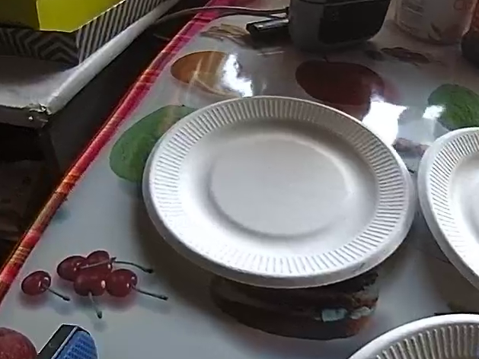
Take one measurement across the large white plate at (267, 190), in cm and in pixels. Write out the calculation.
Actual size ≈ 17.3 cm
Edges: (144, 192), (412, 192)
Size in the image = 412 − 144 = 268 px
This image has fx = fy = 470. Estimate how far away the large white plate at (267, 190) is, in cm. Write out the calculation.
Depth = focal length × actual size ÷ size in the image = 470 × 17.3 ÷ 268 = 30.3 cm
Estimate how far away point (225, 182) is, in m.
0.31
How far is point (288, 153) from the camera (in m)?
0.34
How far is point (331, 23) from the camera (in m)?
0.42
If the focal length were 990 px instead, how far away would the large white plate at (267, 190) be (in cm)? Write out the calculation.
Depth = focal length × actual size ÷ size in the image = 990 × 17.3 ÷ 268 = 63.9 cm
